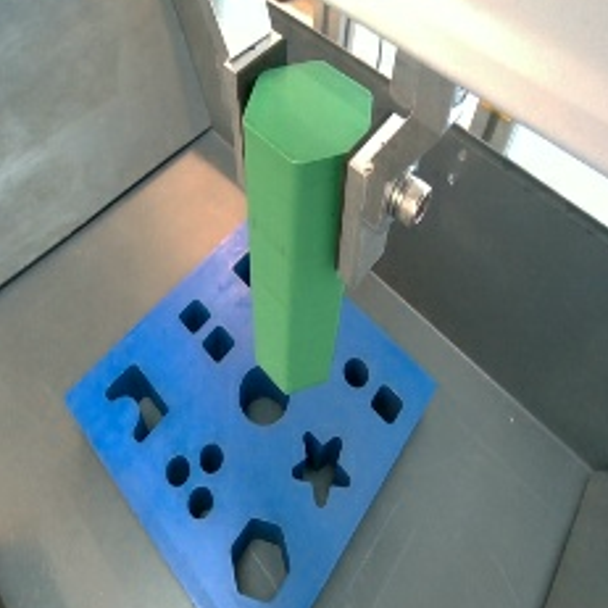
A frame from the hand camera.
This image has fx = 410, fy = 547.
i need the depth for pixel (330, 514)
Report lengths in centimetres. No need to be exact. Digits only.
31
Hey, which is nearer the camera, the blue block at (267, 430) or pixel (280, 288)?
pixel (280, 288)
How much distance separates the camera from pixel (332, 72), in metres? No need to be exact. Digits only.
0.13
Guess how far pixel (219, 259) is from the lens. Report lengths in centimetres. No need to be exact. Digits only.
41
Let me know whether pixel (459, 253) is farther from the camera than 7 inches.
yes
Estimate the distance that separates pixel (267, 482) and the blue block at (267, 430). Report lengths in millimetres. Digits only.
32
